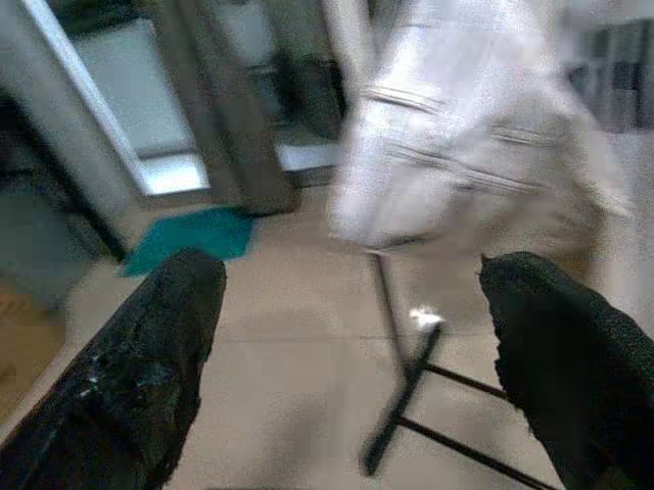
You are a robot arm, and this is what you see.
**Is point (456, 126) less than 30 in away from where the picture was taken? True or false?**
true

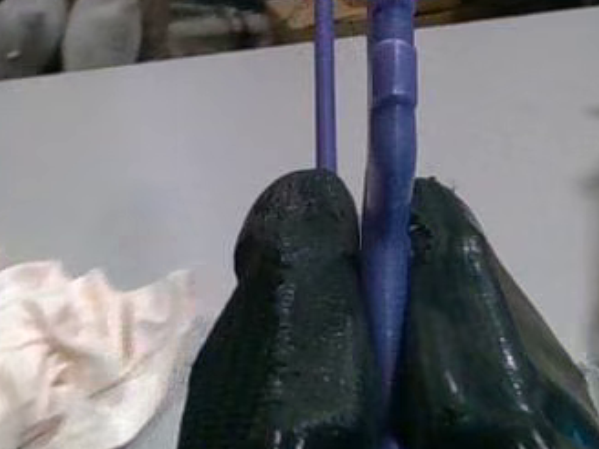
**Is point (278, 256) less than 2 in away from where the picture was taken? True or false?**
false

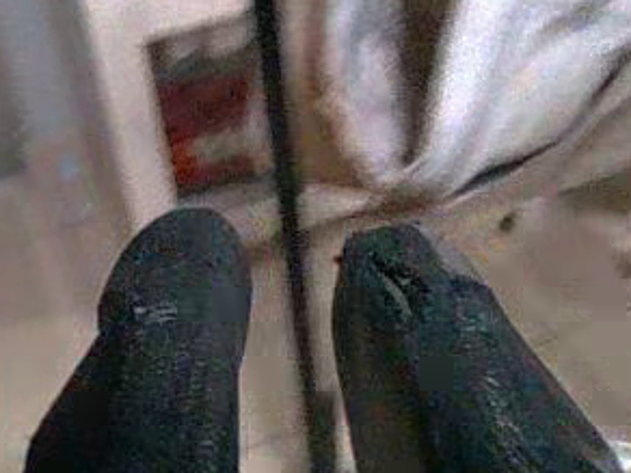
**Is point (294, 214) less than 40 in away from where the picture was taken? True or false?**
true

